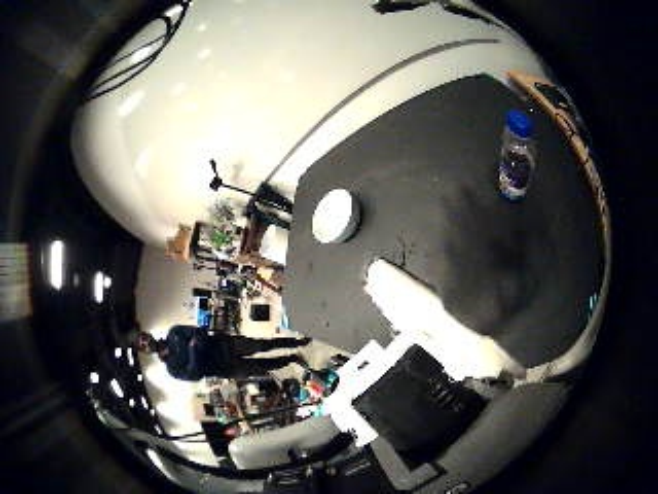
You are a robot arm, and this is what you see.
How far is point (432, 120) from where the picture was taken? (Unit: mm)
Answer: 359
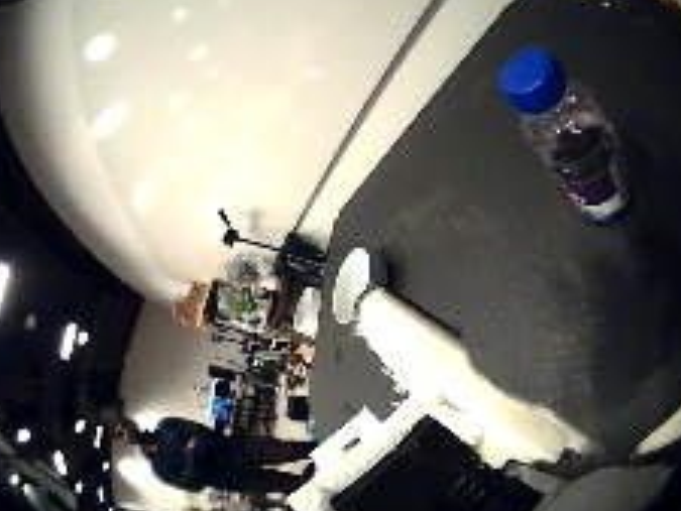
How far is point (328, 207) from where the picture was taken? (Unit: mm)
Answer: 1104
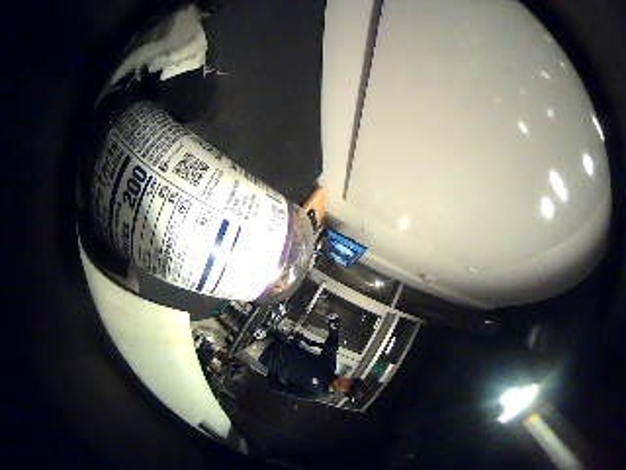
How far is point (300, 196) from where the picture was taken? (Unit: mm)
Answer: 715
